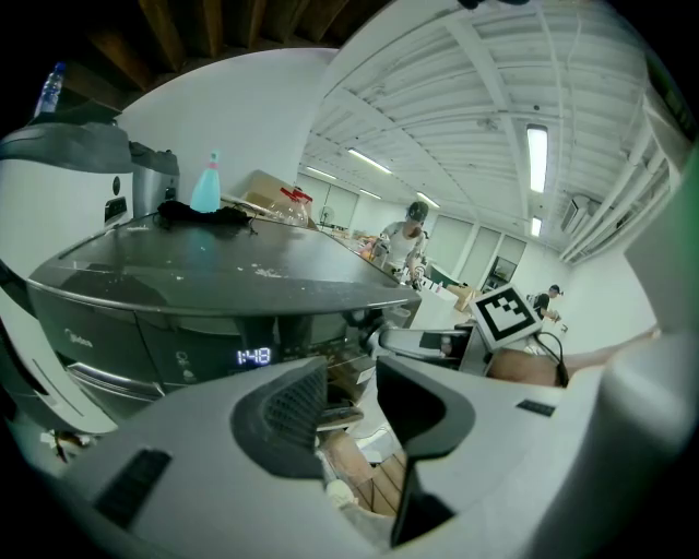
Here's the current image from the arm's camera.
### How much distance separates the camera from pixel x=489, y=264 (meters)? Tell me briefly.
Approximately 4.36 m.

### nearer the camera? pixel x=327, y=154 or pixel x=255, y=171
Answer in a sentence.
The closer one is pixel x=255, y=171.

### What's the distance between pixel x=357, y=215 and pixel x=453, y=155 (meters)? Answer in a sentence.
My estimate is 4.20 m.

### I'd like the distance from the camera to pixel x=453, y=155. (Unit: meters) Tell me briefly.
Somewhere near 2.21 m.

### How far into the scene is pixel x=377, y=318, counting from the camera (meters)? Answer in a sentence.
That's 0.23 m.

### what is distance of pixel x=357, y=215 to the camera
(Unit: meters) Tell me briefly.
Around 6.11 m.

